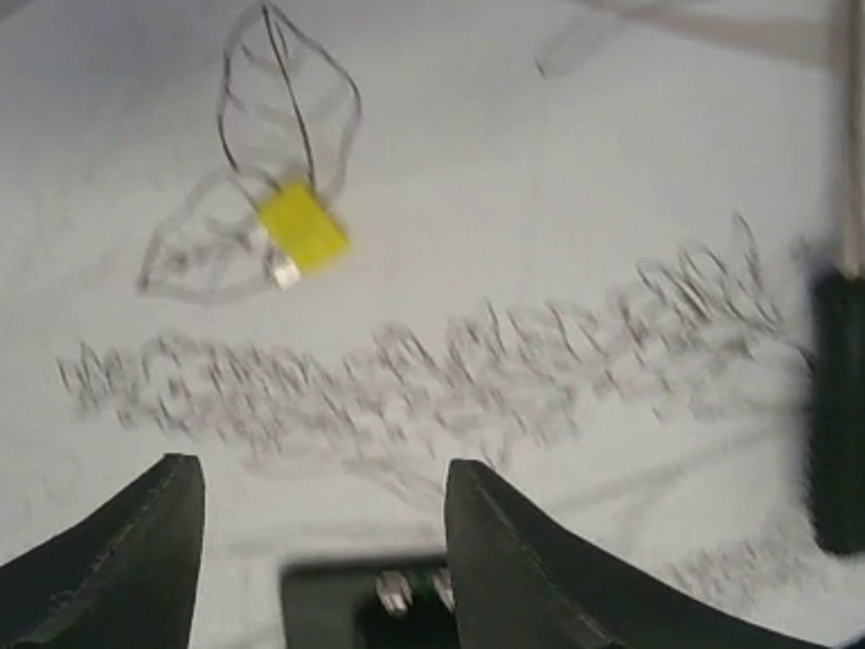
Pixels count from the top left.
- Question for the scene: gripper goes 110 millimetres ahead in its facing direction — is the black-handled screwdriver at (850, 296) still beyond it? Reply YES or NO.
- NO
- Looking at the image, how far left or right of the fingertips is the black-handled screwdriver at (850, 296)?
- right by 118 millimetres
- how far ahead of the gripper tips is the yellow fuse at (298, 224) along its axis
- approx. 63 millimetres
